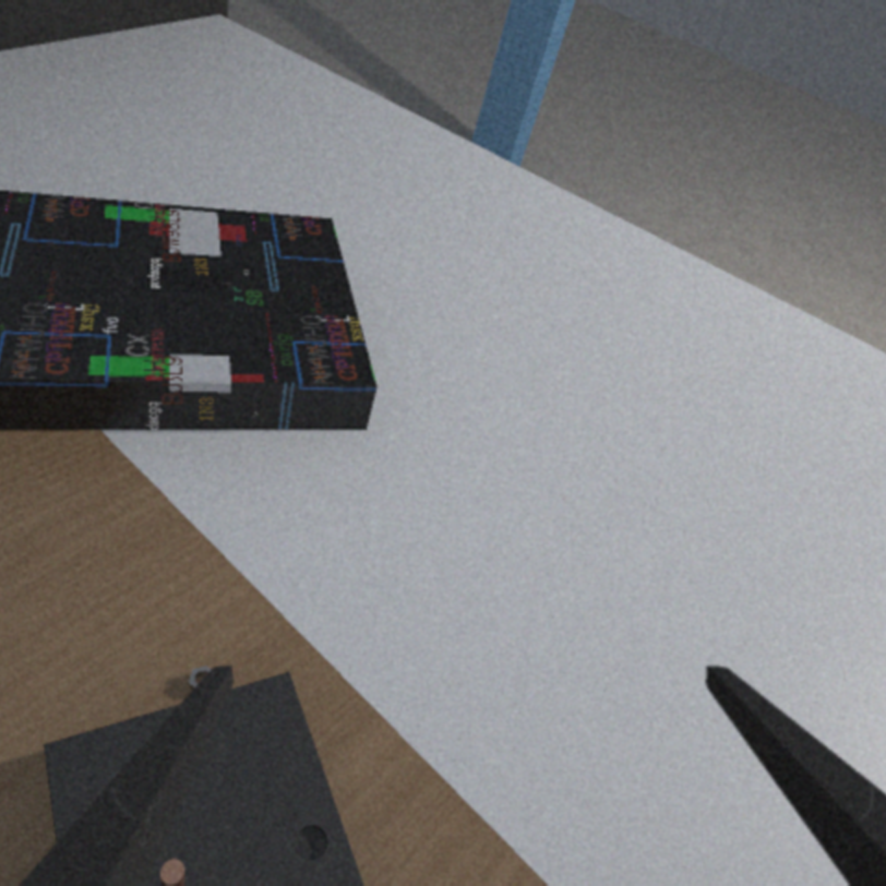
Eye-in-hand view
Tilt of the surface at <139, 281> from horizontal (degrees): 0
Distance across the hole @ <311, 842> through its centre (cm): 1.2
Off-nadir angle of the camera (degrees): 47
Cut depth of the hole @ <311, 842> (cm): 0.3
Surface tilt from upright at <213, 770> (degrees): 90
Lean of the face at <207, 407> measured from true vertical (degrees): 0
